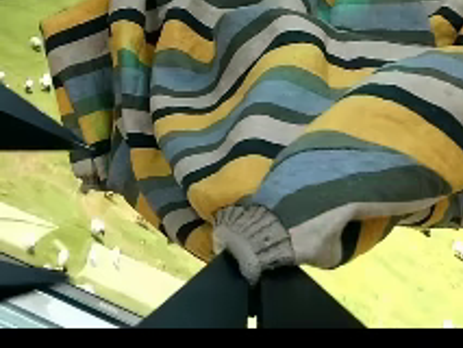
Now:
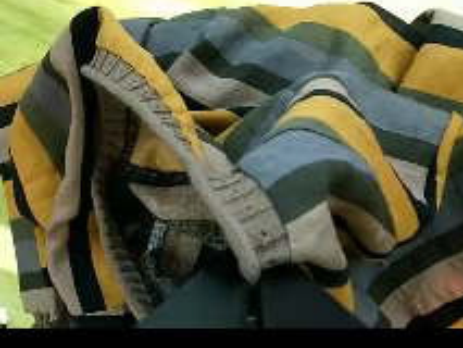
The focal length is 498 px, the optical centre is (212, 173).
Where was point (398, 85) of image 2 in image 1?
[330, 1]
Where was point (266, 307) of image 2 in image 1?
on the gripper
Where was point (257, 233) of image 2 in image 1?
moved
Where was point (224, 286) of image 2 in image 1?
on the gripper
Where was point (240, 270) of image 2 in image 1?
on the gripper
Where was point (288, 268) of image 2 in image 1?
on the gripper
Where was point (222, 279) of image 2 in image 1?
on the gripper
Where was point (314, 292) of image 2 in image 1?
on the gripper
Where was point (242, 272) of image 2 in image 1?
on the gripper
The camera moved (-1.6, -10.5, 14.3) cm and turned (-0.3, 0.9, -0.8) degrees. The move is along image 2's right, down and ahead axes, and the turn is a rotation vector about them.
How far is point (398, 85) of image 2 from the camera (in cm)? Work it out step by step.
Match in image 1: (330, 1)
Lens distortion: small
Corrected for the turn = (330, 1) rotated by (0.3, -0.9, 0.8) degrees = (324, 0)
Shift in y = 0 - 85 = -85 px
Pixels from centre = 0 - 173 = -173 px
Depth = (focal length * move down - pixels from centre * move ahead) / shift = (498 * (-10.5) - (-173) * 14.3) / (-85) = (-5229 - (-2473.9)) / (-85) = -2755.1 / (-85) = 32.4 cm
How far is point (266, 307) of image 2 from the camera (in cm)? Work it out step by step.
Match in image 1: it moves with the camera, so can't triangulate
Depth by eye ~ 11.4 cm
